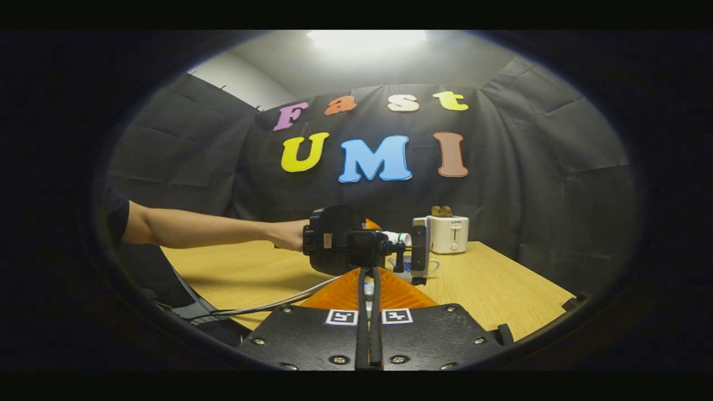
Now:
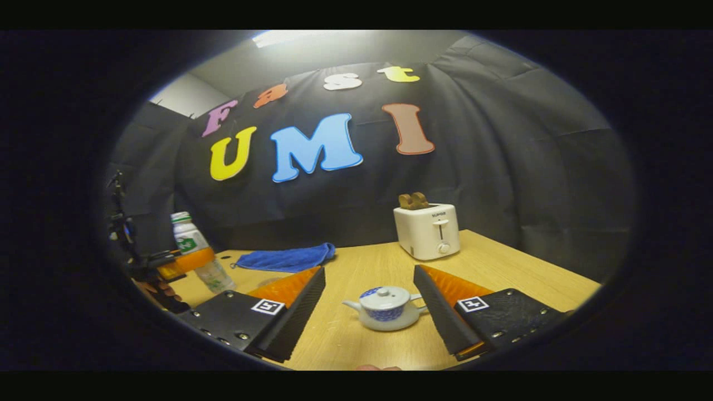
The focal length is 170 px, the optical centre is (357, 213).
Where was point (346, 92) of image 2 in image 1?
[406, 114]
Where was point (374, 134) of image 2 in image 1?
[423, 156]
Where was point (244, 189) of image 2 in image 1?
[311, 182]
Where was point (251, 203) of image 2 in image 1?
[316, 193]
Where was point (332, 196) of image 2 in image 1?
[384, 200]
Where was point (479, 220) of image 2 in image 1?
[489, 235]
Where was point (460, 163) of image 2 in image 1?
[484, 188]
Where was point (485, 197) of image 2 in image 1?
[500, 219]
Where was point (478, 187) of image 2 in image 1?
[495, 210]
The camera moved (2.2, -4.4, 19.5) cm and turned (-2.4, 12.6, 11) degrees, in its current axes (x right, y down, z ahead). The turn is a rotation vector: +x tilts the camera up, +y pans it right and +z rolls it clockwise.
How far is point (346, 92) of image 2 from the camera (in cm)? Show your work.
Match in image 1: (406, 114)
Lens distortion: too large to triangulate
Depth ≈ 52.5 cm
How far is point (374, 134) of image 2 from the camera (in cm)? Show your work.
Match in image 1: (423, 156)
Lens distortion: too large to triangulate
Depth ≈ 54.9 cm
